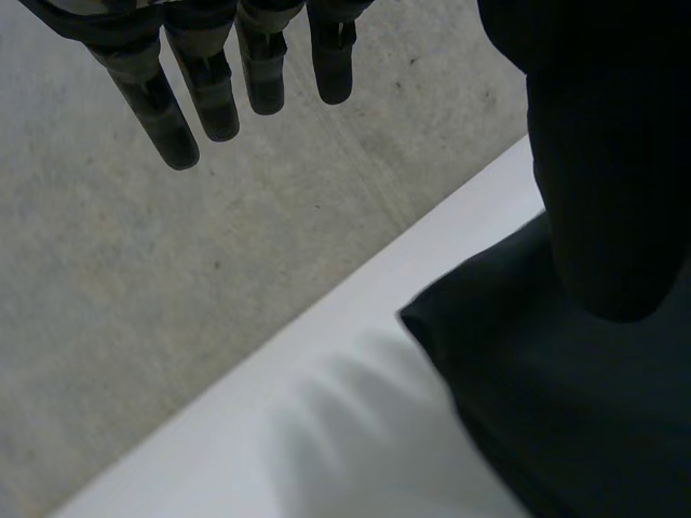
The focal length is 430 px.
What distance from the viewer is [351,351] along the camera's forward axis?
0.326 meters

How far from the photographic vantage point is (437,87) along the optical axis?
1.789ft

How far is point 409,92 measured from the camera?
1.740 ft

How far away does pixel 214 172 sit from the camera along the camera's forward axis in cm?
44.7

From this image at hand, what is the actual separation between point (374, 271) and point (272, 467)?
24.1cm

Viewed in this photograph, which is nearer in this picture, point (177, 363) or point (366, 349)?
point (366, 349)

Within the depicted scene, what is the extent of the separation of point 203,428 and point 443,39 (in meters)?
0.534

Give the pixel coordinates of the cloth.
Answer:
[540,421]

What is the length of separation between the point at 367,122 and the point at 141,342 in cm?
35.1

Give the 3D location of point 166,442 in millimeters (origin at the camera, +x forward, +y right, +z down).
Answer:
(385, -164, 165)

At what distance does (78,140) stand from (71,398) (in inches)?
9.73

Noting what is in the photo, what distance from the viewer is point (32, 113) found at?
38.9 cm

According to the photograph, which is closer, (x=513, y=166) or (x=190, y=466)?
(x=190, y=466)

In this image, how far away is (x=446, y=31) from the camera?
55.0cm

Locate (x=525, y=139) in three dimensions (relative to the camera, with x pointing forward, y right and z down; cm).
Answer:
(57.3, 24.3, -16.7)

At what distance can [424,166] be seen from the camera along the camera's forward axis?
53.8cm

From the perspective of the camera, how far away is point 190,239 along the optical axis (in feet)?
1.440
